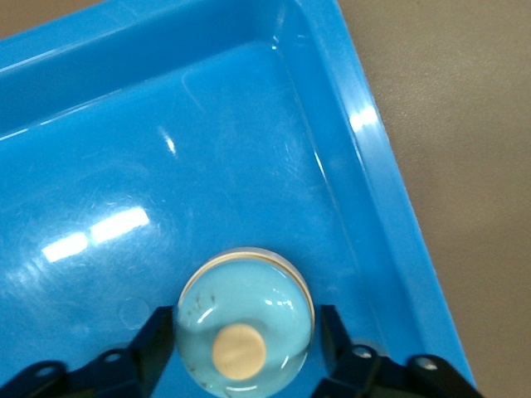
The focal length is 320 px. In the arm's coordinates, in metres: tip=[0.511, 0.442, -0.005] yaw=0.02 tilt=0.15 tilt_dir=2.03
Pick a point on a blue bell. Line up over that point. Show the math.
Blue bell: at (244, 320)
Going straight down, the gripper lands at: (246, 317)
Error right in the picture ≈ 0.005 m
Error up in the picture ≈ 0.016 m
Picture right, in the arm's axes = (cos(yaw), sin(yaw)) = (cos(0.02), sin(0.02)) = (1.000, 0.020)
Picture up, in the arm's axes = (-sin(yaw), cos(yaw)) = (-0.020, 1.000)
Move = error right × picture right + error up × picture up = 0.005 × (1.000, 0.020) + 0.016 × (-0.020, 1.000) = (0.005, 0.016) m
New position = tip + move = (0.511, 0.442) + (0.005, 0.016) = (0.516, 0.458) m
Length of the move = √(0.005² + 0.016²) = 0.017 m
Lined up before moving (within 0.02 m)? 0.017 < 0.02, so yes
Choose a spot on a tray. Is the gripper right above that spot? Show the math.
Tray: at (99, 199)
Going straight down, the gripper lands at: (246, 317)
Error right in the picture ≈ -0.074 m
Error up in the picture ≈ 0.061 m
Picture right, in the arm's axes = (cos(yaw), sin(yaw)) = (cos(0.02), sin(0.02)) = (1.000, 0.020)
Picture up, in the arm's axes = (-sin(yaw), cos(yaw)) = (-0.020, 1.000)
Move = error right × picture right + error up × picture up = -0.074 × (1.000, 0.020) + 0.061 × (-0.020, 1.000) = (-0.075, 0.060) m
New position = tip + move = (0.511, 0.442) + (-0.075, 0.060) = (0.436, 0.502) m
Length of the move = √((-0.075)² + 0.060²) = 0.096 m
Lined up (within 0.02 m)? 0.096 ≥ 0.02, so no
